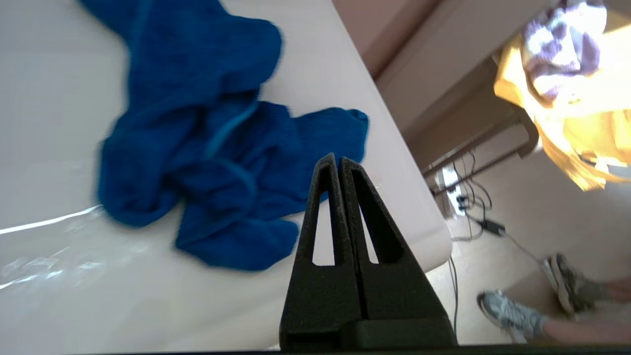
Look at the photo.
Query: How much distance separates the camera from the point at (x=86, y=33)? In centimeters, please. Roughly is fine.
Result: Roughly 28 centimeters.
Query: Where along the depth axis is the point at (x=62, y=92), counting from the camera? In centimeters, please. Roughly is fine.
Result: That's 25 centimeters.
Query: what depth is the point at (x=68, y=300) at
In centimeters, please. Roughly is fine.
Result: Close to 20 centimeters.
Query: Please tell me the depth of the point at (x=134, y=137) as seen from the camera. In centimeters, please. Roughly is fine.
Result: It's roughly 20 centimeters from the lens.
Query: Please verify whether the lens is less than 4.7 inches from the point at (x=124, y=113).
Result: No
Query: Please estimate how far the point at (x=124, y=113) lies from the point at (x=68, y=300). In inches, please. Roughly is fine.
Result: Around 6 inches, point to point.
